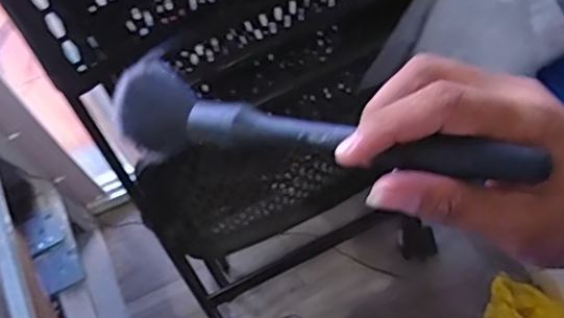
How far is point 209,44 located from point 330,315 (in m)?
0.75

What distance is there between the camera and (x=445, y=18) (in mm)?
726

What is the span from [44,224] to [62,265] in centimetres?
9.0

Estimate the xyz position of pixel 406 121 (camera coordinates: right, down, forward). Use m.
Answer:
(0.052, -0.016, 0.244)

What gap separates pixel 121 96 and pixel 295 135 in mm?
101

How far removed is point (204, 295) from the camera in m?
1.11

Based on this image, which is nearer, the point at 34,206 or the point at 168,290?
the point at 34,206

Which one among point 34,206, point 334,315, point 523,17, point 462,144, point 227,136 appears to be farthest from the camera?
point 334,315

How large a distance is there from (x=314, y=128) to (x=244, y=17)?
24.74 inches

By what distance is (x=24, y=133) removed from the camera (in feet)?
3.53

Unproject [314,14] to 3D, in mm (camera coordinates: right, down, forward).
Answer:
(47, -211, 853)

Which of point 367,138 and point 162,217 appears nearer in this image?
point 367,138

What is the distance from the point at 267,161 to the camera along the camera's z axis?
921 mm

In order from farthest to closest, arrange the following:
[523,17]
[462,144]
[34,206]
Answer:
1. [34,206]
2. [523,17]
3. [462,144]

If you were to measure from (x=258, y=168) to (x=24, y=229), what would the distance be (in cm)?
52.9

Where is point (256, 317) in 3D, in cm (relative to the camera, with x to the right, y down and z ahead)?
(-6.0, 38.2, 141.0)

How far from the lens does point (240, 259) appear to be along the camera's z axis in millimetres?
1451

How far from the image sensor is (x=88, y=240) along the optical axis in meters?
1.41

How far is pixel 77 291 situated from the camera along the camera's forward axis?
3.767ft

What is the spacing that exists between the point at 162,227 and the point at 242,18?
0.34 metres

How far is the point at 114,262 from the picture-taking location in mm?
1435

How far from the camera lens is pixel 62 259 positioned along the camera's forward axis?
1148 mm
